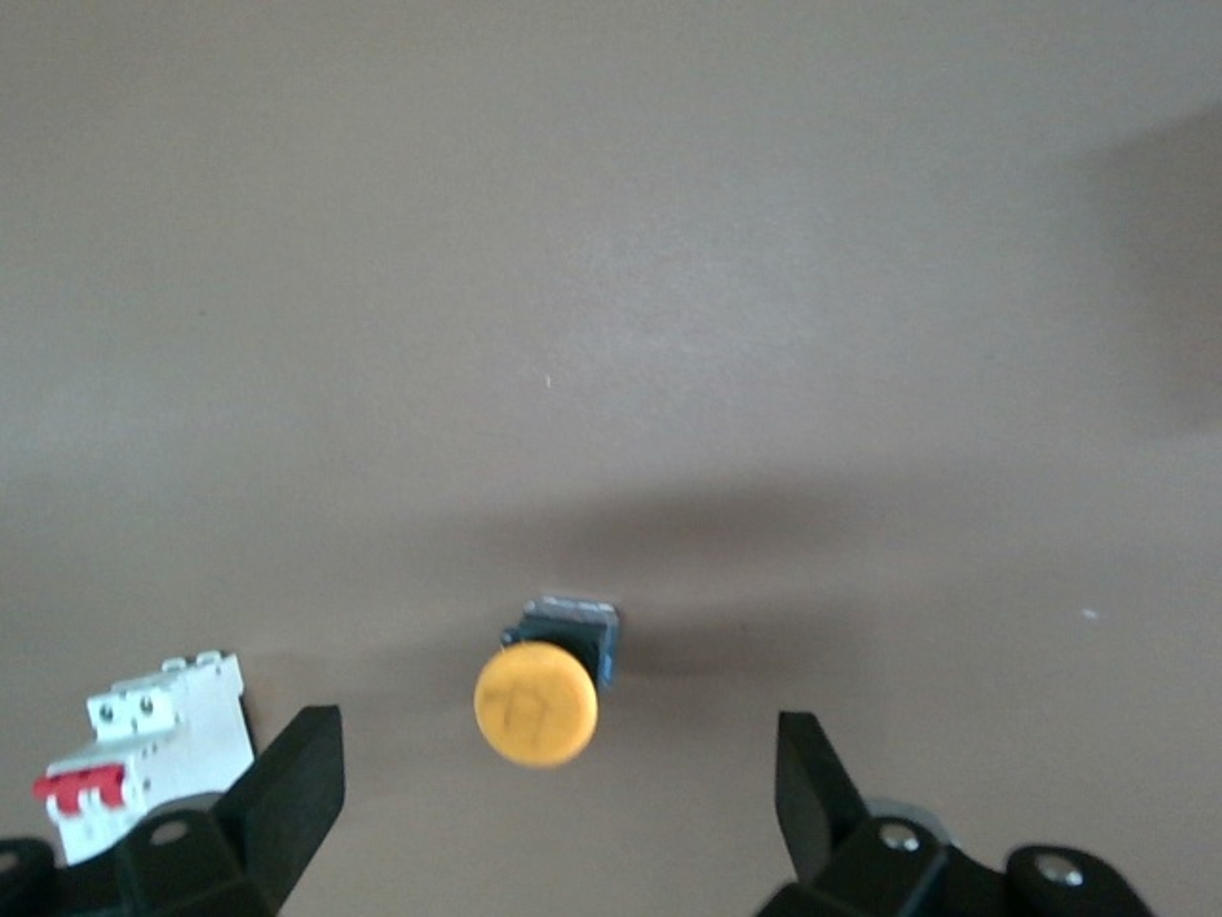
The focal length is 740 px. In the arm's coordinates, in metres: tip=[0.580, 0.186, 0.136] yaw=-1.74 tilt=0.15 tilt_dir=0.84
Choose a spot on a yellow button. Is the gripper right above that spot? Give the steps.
Yellow button: pixel (537, 702)
Spot straight below the gripper: (628, 594)
Error right in the image: about -0.021 m
Error up in the image: about -0.018 m
Image right, in the arm's axes = (cos(yaw), sin(yaw)) = (cos(-1.74), sin(-1.74)) = (-0.168, -0.986)
Image up, in the arm's axes = (-sin(yaw), cos(yaw)) = (0.986, -0.168)
Move = error right * image right + error up * image up = -0.021 * (-0.168, -0.986) + (-0.018) * (0.986, -0.168) = (-0.014, 0.024) m
New position = tip + move = (0.580, 0.186) + (-0.014, 0.024) = (0.566, 0.210) m
Length of the move = sqrt((-0.014)^2 + 0.024^2) = 0.028 m
Lined up (within 0.02 m)? 0.028 >= 0.02, so no
